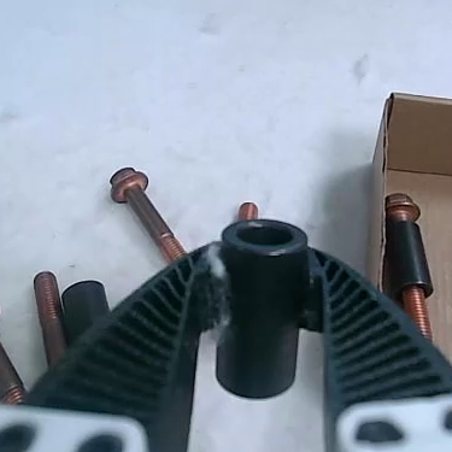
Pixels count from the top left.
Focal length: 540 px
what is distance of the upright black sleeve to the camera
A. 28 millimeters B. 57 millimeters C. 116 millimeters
C
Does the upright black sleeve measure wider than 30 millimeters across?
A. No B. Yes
A
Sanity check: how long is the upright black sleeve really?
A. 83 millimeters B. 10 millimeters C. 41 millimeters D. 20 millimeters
C
